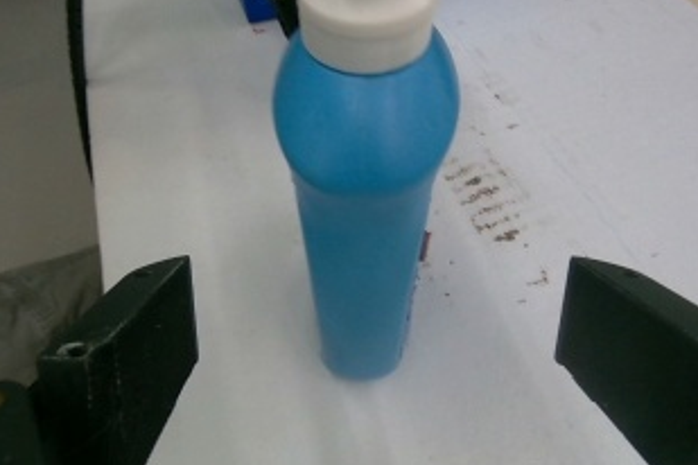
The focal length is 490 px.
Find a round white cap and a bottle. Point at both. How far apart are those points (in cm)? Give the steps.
Round white cap: pixel (362, 23), depth ≈ 10.7 cm
Bottle: pixel (367, 82), depth ≈ 11.8 cm
Offset in the image plane ≈ 0.9 cm
Depth offset = 11.8 - 10.7 = 1.1 cm
Straight-line distance = √(offset in the image plane² + depth offset²) = √(0.9² + 1.1²) = 1.4 cm
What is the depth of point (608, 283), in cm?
8.5
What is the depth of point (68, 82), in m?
1.42
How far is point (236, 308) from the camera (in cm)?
27.9
